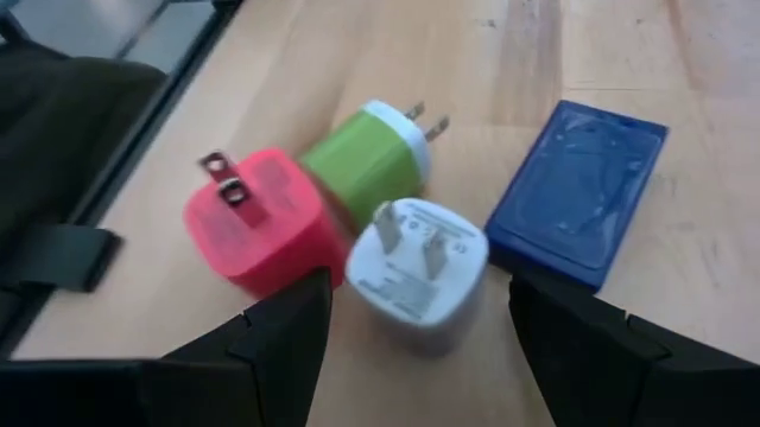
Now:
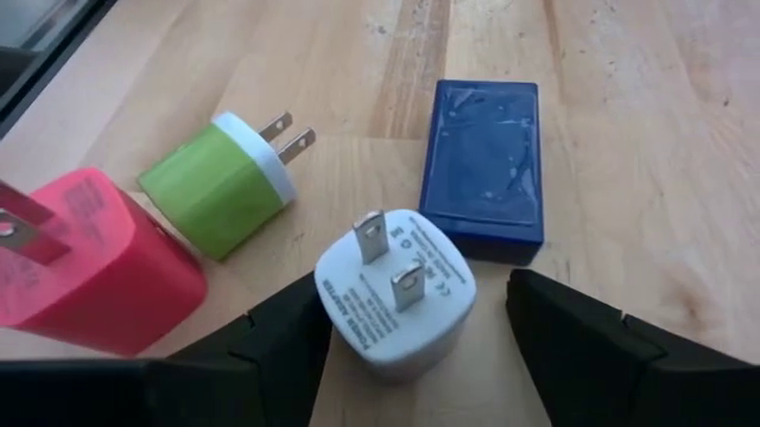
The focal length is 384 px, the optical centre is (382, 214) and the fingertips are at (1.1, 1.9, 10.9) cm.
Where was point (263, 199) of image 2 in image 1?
[407, 176]
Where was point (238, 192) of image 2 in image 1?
[391, 169]
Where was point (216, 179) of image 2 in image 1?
[373, 157]
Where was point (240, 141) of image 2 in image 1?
[391, 123]
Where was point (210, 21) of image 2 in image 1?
[324, 21]
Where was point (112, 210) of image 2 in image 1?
[298, 185]
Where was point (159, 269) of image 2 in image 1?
[330, 240]
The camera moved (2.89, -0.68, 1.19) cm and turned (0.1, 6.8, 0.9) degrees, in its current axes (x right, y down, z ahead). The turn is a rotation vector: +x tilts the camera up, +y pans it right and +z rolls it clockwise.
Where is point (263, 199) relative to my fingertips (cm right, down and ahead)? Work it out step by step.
Same point in image 1: (407, 176)
Lens distortion: small
With the camera's turn undone = (407, 176) rotated by (-0.1, -6.8, -0.9) degrees = (361, 177)
Parallax in x = 361 - 263 = 98 px
Pixels from centre = 361 - 382 = -21 px
Depth = (focal length · move right - pixels from centre · move ahead) / parallax = (384 · 2.89 - (-21) · 1.19) / 98 = (1109.76 - (-24.99)) / 98 = 1134.75 / 98 = 11.6 cm
Right of the camera = (x - centre x) · depth / focal length = (263 - 382) · 11.6 / 384 = -3.6 cm
Down from the camera = (y - centre y) · depth / focal length = (199 - 214) · 11.6 / 384 = -0.5 cm
From the fingertips = (right, down, depth) - fingertips = (-3.6, -0.5, 11.6) - (1.1, 1.9, 10.9) = (-4.7, -2.4, 0.7) cm
Would closing now pinch that exact spot? no
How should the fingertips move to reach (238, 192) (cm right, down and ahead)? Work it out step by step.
Same point in image 1: (391, 169)
Lens distortion: small
With the camera's turn undone = (391, 169) rotated by (-0.1, -6.8, -0.9) degrees = (345, 170)
Parallax in x = 345 - 238 = 107 px
Pixels from centre = 345 - 382 = -37 px
Depth = (focal length · move right - pixels from centre · move ahead) / parallax = (384 · 2.89 - (-37) · 1.19) / 107 = (1109.76 - (-44.03)) / 107 = 1153.79 / 107 = 10.8 cm
Right of the camera = (x - centre x) · depth / focal length = (238 - 382) · 10.8 / 384 = -4.0 cm
Down from the camera = (y - centre y) · depth / focal length = (192 - 214) · 10.8 / 384 = -0.6 cm
From the fingertips = (right, down, depth) - fingertips = (-4.0, -0.6, 10.8) - (1.1, 1.9, 10.9) = (-5.1, -2.5, -0.1) cm
Would closing now pinch that exact spot? no
